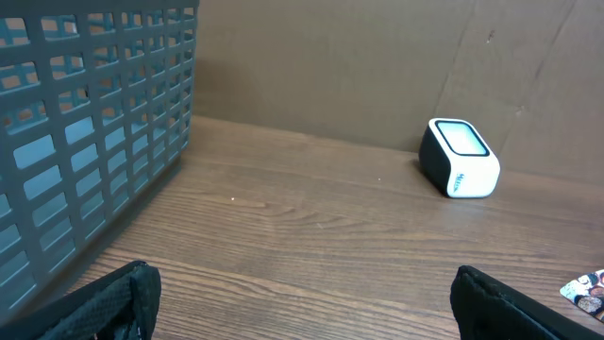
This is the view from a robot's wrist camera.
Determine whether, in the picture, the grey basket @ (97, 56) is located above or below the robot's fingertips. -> Above.
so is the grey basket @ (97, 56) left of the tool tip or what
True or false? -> True.
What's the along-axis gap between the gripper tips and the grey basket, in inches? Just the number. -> 6.6
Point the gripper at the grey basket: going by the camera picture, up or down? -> up
